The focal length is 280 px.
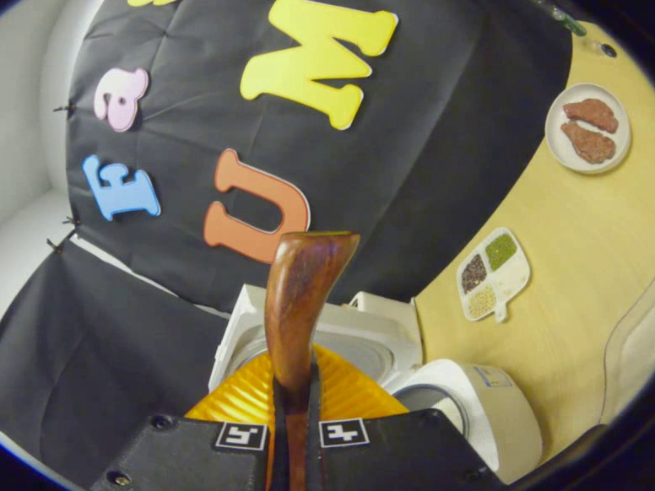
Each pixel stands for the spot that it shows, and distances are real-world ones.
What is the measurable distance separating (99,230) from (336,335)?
3.281 ft

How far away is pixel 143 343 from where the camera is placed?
760mm

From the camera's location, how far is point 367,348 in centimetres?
27.2

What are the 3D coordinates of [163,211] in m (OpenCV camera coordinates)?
(-0.467, -0.110, 0.671)

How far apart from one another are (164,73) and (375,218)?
2.373 feet

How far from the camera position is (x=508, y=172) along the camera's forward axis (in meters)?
0.523

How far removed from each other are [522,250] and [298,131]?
0.534 metres

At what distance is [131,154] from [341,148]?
2.002ft

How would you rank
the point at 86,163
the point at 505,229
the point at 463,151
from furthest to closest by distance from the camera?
the point at 86,163 → the point at 463,151 → the point at 505,229

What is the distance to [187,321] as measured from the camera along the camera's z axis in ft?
2.381

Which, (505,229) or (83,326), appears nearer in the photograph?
(505,229)

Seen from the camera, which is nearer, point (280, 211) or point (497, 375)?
point (497, 375)

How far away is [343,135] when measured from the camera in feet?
1.821

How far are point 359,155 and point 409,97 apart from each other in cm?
19.3

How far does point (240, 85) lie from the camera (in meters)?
0.520

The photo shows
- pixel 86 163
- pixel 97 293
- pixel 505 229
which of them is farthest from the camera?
pixel 97 293

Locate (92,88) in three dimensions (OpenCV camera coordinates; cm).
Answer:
(-77.0, -61.3, 49.3)

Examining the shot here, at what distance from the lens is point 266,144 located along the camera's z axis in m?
0.582

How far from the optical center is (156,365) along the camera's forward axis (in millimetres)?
777

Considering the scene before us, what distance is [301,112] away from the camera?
54.3cm

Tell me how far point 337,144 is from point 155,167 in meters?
0.501

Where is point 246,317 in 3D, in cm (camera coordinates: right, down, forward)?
(-6.8, 7.2, 22.1)

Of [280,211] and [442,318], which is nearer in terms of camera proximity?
[442,318]
